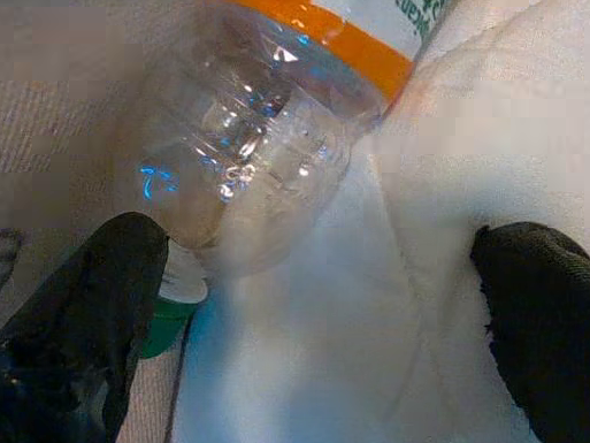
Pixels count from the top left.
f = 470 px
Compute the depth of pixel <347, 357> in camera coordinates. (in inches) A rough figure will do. Close to 4 in.
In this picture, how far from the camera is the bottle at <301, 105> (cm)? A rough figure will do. Somewhere near 10 cm.
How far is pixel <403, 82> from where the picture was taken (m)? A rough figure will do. Roughly 0.11 m from the viewpoint.
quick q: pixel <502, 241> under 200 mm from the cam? Yes
